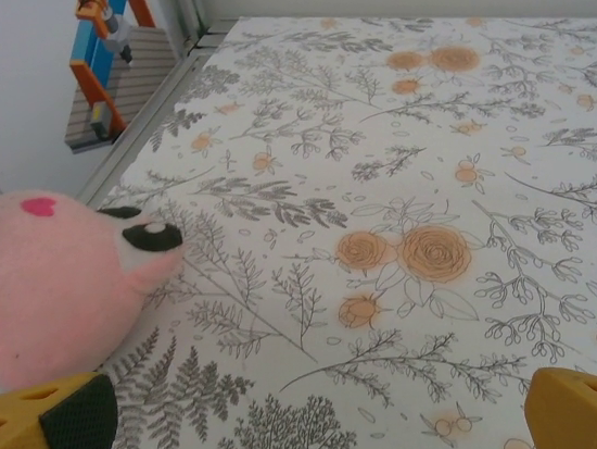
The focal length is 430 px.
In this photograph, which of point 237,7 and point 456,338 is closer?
point 456,338

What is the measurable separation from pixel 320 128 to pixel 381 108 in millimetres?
51

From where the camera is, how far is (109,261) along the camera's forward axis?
189mm

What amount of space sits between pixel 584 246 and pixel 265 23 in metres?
0.364

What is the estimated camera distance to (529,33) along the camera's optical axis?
367 mm

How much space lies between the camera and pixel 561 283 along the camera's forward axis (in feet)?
0.710

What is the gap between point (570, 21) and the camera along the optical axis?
0.372 meters

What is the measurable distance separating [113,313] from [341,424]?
112mm

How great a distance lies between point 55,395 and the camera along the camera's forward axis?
81mm

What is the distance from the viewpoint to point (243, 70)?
0.394 metres

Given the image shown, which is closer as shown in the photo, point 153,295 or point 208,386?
point 208,386

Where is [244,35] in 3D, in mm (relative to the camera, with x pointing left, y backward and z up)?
(54, -437, 191)

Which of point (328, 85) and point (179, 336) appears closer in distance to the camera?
point (179, 336)

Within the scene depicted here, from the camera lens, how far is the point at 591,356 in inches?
7.54

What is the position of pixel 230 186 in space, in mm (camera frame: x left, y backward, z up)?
(47, -298, 26)

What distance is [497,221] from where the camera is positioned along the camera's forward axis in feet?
0.810

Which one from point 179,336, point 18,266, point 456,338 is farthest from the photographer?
point 179,336

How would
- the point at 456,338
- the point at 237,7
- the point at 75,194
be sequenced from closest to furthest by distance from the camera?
the point at 456,338
the point at 75,194
the point at 237,7

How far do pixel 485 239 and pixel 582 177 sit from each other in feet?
0.264

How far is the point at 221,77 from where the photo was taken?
1.281ft

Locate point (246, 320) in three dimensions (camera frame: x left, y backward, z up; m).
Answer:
(0.028, -0.230, -0.051)

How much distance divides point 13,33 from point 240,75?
17.2 cm

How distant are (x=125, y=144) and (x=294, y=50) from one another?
0.176 m
